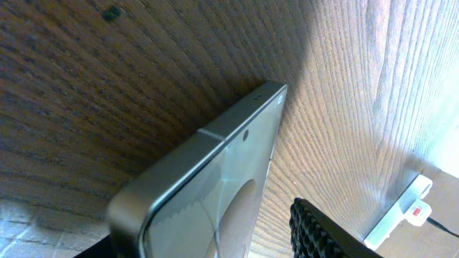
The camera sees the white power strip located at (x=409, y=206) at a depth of 51 cm.
